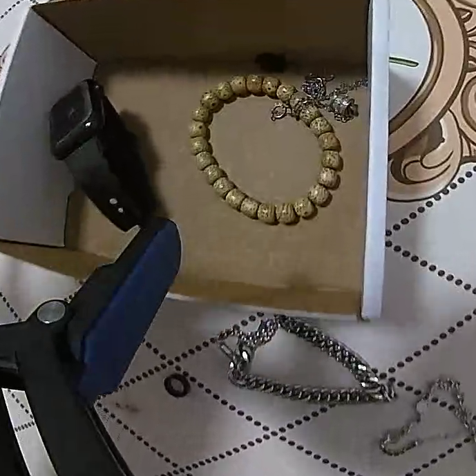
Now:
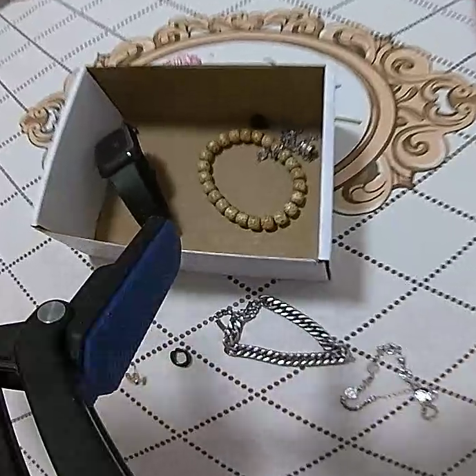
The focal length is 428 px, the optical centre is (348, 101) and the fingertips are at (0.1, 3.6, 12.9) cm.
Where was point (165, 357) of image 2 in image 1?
[159, 383]
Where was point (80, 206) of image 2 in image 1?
[36, 197]
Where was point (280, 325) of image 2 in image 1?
[303, 352]
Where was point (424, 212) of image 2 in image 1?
out of view
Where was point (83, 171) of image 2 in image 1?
[36, 148]
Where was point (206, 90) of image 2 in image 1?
[202, 22]
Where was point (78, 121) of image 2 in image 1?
[23, 81]
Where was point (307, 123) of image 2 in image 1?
[341, 65]
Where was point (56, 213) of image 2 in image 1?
[2, 211]
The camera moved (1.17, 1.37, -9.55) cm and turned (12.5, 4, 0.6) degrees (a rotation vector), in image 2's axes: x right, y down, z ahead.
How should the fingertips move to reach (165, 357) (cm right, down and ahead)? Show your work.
Match in image 1: (159, 383)
Lens distortion: too large to triangulate
Depth by eye ≈ 22.3 cm
Right of the camera ≈ -11.9 cm
Down from the camera ≈ 16.6 cm
From the fingertips = (right, down, depth) − fingertips = (-11.9, 16.6, 22.3) − (0.1, 3.6, 12.9) = (-12.0, 13.0, 9.4) cm
Between the fingers? no
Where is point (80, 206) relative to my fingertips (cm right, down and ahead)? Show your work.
Match in image 1: (36, 197)
Lens distortion: too large to triangulate
Depth by eye ≈ 24.6 cm
Right of the camera ≈ -18.5 cm
Down from the camera ≈ 7.2 cm
From the fingertips = (right, down, depth) − fingertips = (-18.5, 7.2, 24.6) − (0.1, 3.6, 12.9) = (-18.6, 3.6, 11.7) cm
Between the fingers? no
